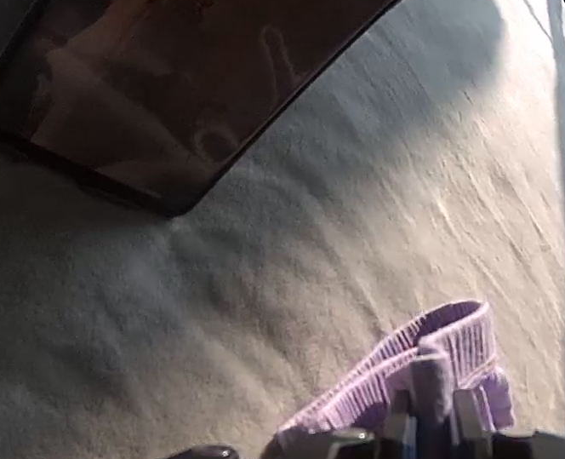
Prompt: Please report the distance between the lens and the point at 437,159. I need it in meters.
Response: The camera is 0.343 m from the point at 437,159.

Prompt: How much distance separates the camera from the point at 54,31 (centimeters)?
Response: Roughly 13.8 cm from the viewpoint.

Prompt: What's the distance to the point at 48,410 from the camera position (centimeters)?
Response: 13.1 cm from the camera.

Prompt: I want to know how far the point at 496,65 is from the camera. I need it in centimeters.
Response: It's about 54.0 cm away.

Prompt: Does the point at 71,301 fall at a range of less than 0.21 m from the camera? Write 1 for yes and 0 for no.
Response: 1

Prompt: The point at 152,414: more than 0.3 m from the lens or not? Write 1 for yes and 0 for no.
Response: 0

